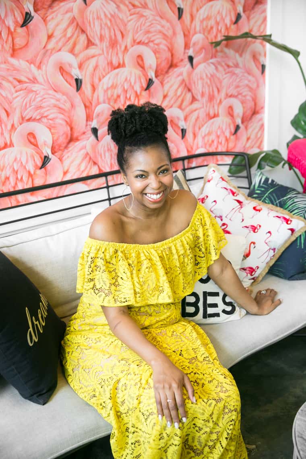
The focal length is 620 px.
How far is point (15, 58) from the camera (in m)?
2.271
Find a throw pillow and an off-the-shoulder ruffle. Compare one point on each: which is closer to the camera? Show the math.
Throw pillow: at (213, 295), depth ≈ 218.9 cm
Off-the-shoulder ruffle: at (149, 265), depth ≈ 194.1 cm
Compare the depths: 194.1 < 218.9
Closer: off-the-shoulder ruffle
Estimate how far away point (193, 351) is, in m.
1.905
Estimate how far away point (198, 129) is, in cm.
293.0
